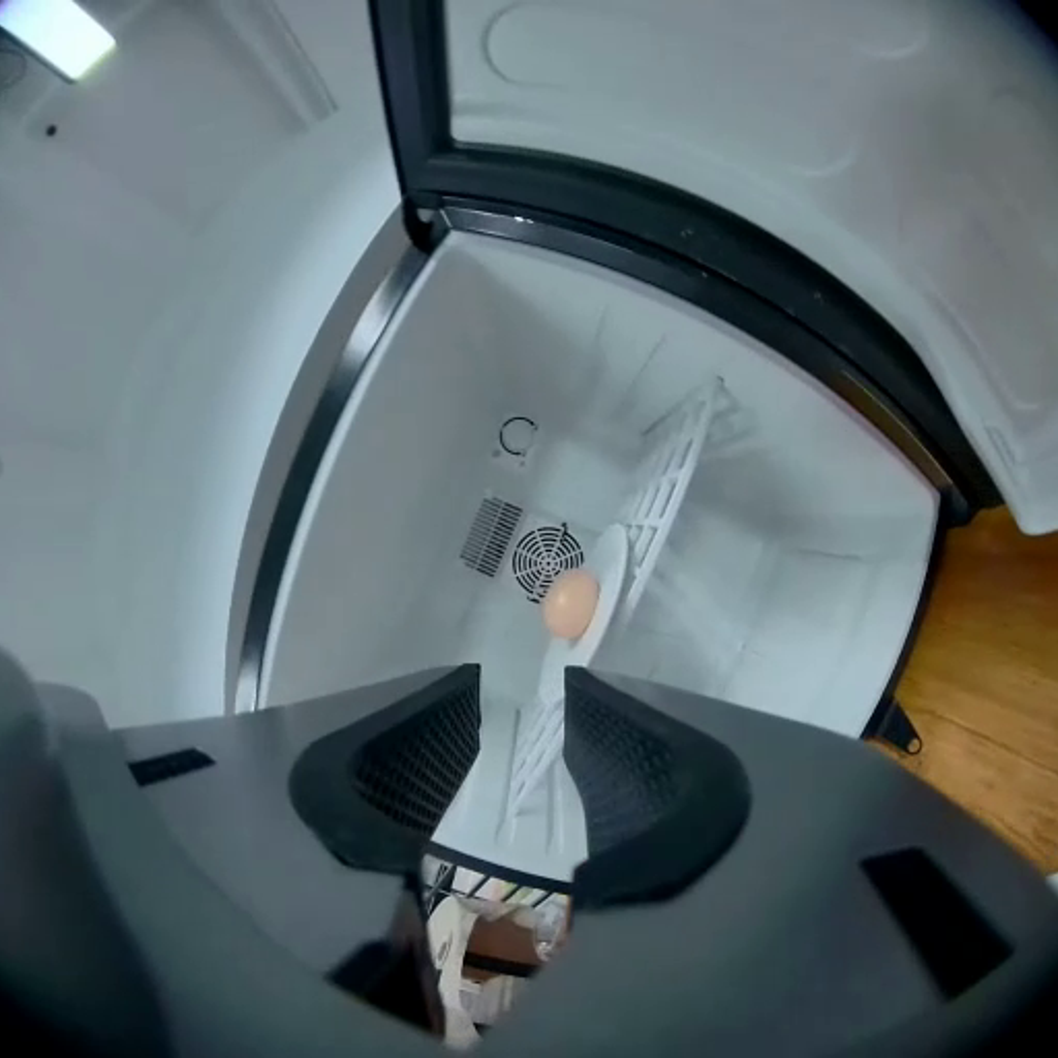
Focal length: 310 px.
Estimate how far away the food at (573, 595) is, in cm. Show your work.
Real size ≈ 5.7 cm
Edge pixels: (556, 638), (584, 569)
Size in the image = sqrt((584 - 556)^2 + (638 - 569)^2) = 74 px
Distance = focal length * real size / size in the image = 310 * 5.7 / 74 = 23.9 cm
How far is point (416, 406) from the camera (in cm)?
20.6
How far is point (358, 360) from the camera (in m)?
0.154
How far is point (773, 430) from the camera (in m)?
0.193
